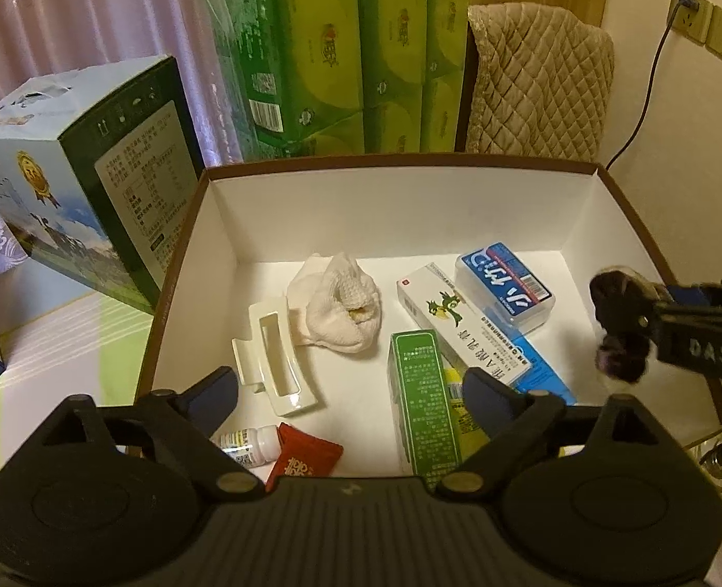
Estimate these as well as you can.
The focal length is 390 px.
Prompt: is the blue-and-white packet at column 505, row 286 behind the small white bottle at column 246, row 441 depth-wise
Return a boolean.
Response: true

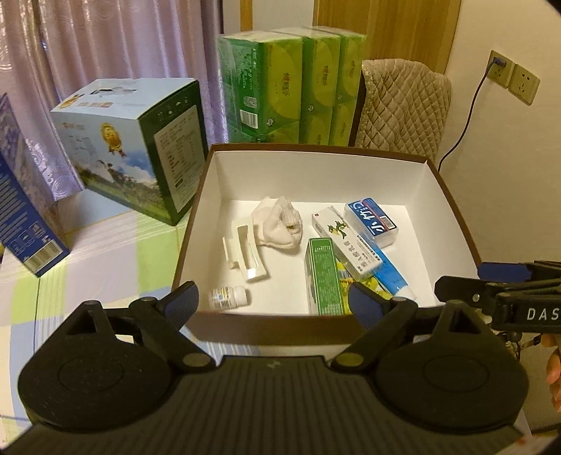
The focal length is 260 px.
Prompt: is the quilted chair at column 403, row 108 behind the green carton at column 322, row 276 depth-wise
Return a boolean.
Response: true

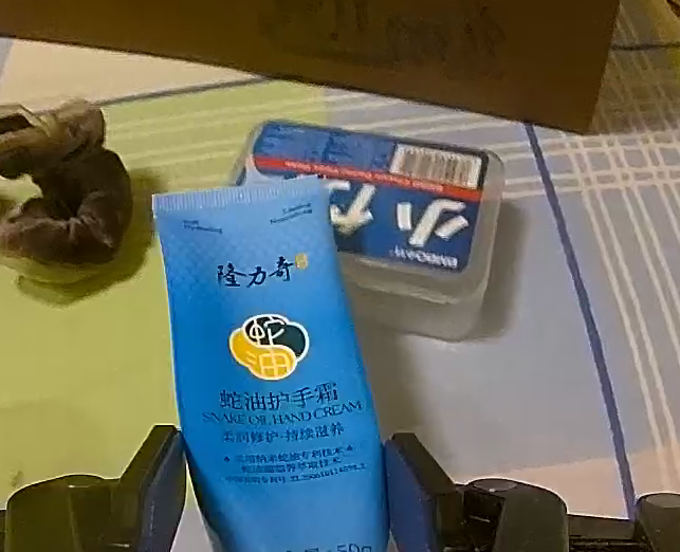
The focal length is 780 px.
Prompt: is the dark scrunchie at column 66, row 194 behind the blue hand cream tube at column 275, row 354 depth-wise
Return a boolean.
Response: true

